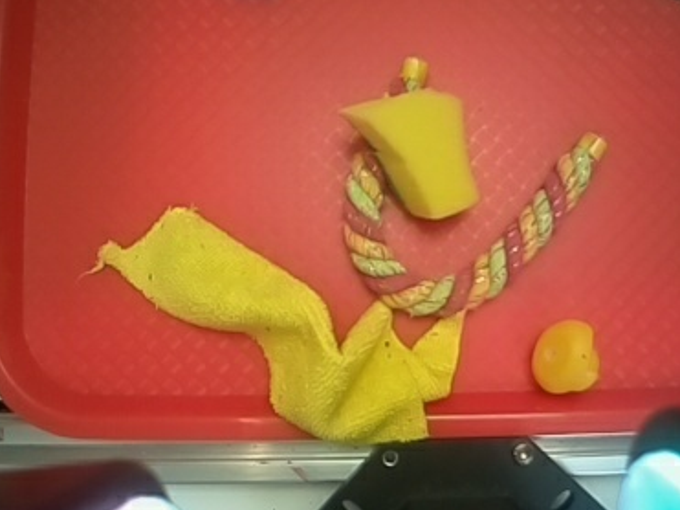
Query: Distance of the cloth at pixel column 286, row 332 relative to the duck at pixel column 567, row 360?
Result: 4.9 in
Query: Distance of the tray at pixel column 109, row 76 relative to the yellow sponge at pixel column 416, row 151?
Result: 6.4 in
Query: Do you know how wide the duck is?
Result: 1.2 in
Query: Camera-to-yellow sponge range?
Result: 9.9 in
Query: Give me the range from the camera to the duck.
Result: 10.8 in
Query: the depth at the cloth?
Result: 10.2 in
